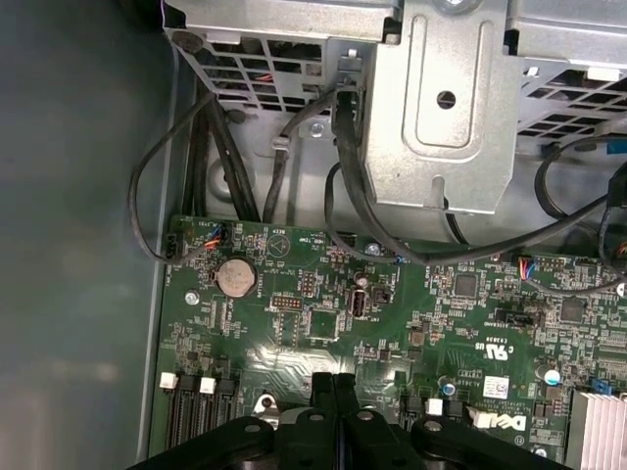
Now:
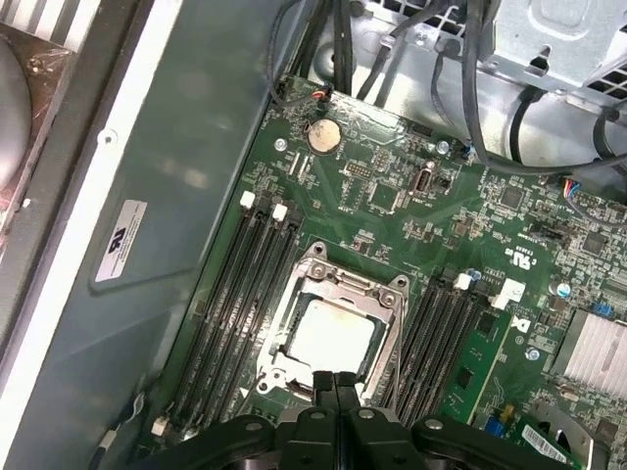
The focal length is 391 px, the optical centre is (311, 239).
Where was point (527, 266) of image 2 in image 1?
[505, 356]
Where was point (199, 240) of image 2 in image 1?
[125, 445]
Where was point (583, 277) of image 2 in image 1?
[571, 351]
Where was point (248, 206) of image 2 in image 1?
[170, 387]
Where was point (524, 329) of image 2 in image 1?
[521, 427]
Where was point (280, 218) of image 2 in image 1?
[210, 391]
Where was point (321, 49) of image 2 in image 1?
[212, 169]
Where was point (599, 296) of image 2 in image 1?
[594, 367]
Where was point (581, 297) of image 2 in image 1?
[575, 374]
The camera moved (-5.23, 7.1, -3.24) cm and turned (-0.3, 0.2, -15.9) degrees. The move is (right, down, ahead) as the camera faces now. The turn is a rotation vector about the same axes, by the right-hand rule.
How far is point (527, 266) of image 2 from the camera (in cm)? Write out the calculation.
In image 1: (505, 356)
Lens distortion: small
With the camera's turn undone = (505, 356) rotated by (0.3, -0.2, 15.9) degrees = (464, 402)
Parallax in y = 402 - 266 = 136 px
Pixels from centre = 402 - 239 = 163 px
Depth = (focal length * move down - pixels from centre * move ahead) / parallax = (391 * 7.1 - 163 * (-3.24)) / 136 = (2776.1 - (-528.12)) / 136 = 3304.22 / 136 = 24.3 cm
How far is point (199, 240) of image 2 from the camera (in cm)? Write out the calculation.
In image 1: (125, 445)
Lens distortion: small
With the camera's turn undone = (125, 445) rotated by (0.3, -0.2, 15.9) degrees = (75, 384)
Parallax in y = 384 - 240 = 144 px
Pixels from centre = 384 - 239 = 145 px
Depth = (focal length * move down - pixels from centre * move ahead) / parallax = (391 * 7.1 - 145 * (-3.24)) / 144 = (2776.1 - (-469.8)) / 144 = 3245.9 / 144 = 22.5 cm
